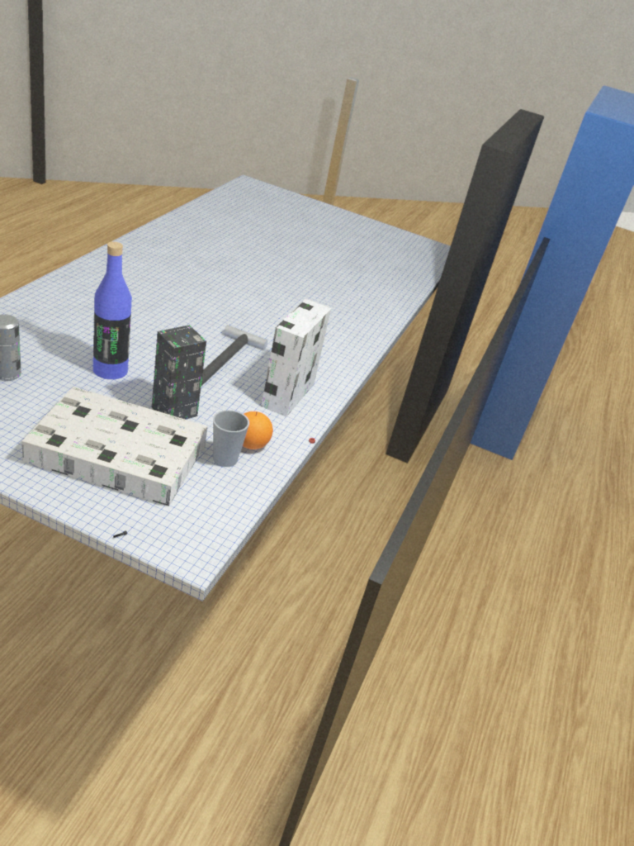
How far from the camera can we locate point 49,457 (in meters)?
1.402

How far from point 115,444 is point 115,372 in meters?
0.290

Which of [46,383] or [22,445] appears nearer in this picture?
[22,445]

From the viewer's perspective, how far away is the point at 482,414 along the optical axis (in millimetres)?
2761

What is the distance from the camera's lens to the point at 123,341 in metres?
1.638

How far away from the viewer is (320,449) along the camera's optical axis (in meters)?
2.647

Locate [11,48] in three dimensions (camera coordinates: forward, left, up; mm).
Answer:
(3626, 1446, 1770)

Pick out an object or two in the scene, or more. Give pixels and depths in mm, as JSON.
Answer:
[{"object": "hammer", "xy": [233, 349], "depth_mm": 1830}, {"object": "box", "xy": [295, 357], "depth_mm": 1605}]

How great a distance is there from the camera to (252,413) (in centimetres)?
155.6

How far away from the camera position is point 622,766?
73.77 inches

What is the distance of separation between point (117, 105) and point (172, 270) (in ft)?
7.385

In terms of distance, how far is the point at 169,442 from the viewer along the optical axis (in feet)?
4.819

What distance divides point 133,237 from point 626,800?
197.1 cm

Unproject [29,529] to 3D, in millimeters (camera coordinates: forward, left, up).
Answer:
(2117, 794, -293)

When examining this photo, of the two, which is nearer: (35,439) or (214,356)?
(35,439)

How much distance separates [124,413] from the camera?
1.513 meters

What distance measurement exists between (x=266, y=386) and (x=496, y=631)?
3.336 ft
